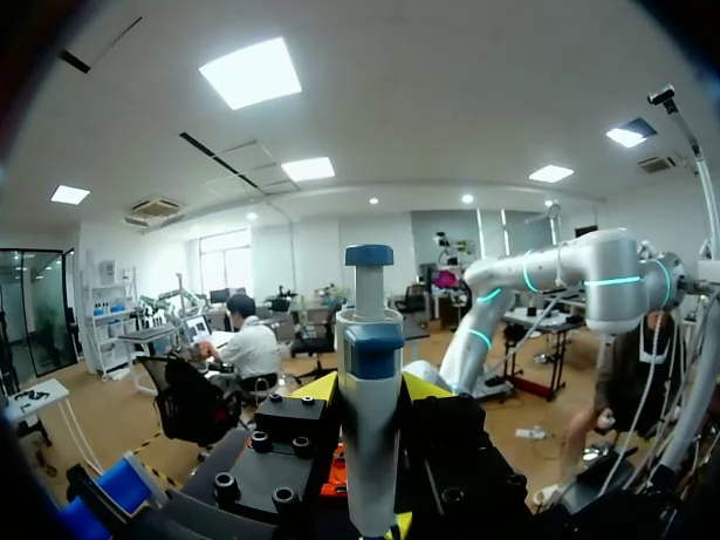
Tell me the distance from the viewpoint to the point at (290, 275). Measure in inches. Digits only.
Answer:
202.4
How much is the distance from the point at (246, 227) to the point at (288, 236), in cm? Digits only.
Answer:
105.6
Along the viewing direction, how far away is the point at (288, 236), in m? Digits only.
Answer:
5.177
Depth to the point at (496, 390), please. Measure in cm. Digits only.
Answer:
183.6
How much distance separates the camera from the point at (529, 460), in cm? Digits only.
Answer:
94.1
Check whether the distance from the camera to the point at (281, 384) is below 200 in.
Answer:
yes
